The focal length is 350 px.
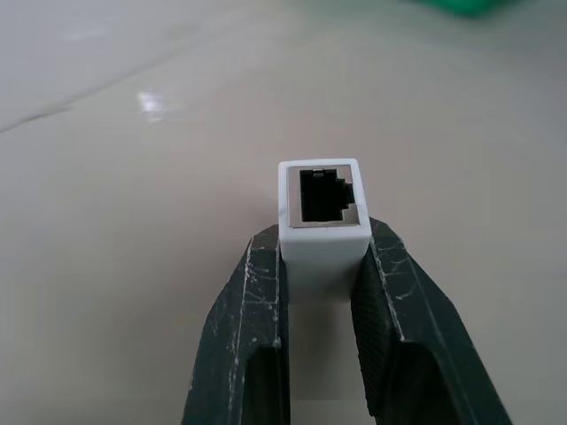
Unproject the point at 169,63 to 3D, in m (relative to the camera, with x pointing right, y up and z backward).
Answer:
(-0.060, 0.080, -0.184)

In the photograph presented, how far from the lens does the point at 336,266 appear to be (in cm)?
7.7

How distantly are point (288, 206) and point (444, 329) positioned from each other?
38 mm

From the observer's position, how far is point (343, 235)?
71 millimetres

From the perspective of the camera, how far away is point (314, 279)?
3.16 inches

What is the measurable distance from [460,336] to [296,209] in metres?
0.039

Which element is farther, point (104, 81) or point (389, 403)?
point (104, 81)

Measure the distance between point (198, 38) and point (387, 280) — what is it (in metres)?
0.188

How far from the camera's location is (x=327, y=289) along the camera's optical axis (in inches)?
3.28

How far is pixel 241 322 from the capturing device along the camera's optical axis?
61 mm

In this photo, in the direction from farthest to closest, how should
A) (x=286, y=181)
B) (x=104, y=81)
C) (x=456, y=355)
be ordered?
(x=104, y=81)
(x=286, y=181)
(x=456, y=355)

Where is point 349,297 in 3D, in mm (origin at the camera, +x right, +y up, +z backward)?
(16, -20, -85)

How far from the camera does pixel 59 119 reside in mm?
159

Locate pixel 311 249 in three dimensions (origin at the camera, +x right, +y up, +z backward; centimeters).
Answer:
(0.6, -0.7, -7.3)

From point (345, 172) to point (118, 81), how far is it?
0.479 feet

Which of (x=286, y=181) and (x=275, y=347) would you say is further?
(x=286, y=181)

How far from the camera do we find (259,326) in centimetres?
6.0

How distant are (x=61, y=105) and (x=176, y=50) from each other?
66mm

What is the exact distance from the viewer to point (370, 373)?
0.225 feet

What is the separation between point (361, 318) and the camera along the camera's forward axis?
0.243 feet

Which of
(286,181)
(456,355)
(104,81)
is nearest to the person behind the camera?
(456,355)

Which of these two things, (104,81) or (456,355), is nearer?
(456,355)
